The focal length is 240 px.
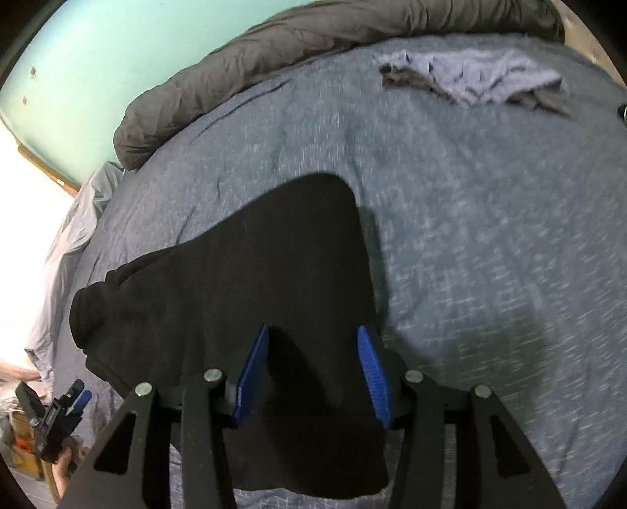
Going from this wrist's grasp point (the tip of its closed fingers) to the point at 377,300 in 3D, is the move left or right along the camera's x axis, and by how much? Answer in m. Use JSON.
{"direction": "right", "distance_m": 0.045}

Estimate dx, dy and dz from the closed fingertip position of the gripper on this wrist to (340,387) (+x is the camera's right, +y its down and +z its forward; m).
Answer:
(0.014, 0.028, -0.010)

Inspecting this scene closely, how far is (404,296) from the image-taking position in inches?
6.16

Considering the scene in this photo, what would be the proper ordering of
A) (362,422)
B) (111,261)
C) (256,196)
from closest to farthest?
(362,422)
(256,196)
(111,261)

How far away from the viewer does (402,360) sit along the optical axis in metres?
0.087

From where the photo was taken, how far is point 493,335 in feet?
0.388

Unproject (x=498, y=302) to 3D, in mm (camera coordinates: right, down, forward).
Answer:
(124, 22, 125)

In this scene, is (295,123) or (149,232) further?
(149,232)

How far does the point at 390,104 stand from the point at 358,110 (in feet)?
0.155

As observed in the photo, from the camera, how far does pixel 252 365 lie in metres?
0.088

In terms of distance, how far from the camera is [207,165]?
1.271ft

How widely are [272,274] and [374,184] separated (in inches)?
4.97

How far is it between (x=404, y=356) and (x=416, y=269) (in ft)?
0.201

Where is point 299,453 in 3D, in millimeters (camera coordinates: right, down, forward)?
(-7, 105, 107)

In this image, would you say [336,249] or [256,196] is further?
[256,196]

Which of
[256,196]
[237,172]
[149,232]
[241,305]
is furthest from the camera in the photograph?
[149,232]

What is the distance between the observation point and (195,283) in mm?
203

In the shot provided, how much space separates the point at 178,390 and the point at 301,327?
0.275 feet

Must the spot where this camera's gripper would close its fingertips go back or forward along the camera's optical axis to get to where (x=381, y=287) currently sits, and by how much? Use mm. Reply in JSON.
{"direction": "forward", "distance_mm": 38}

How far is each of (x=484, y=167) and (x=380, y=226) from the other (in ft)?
0.401

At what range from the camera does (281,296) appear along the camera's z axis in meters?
0.156

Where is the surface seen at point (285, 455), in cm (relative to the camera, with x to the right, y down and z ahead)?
(-1.6, 10.9, 10.9)

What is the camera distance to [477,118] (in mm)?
193

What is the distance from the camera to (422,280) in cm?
15.5

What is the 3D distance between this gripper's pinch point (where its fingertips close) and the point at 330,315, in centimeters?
1.7

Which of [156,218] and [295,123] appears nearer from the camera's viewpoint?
[295,123]

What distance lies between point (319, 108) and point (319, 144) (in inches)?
4.64
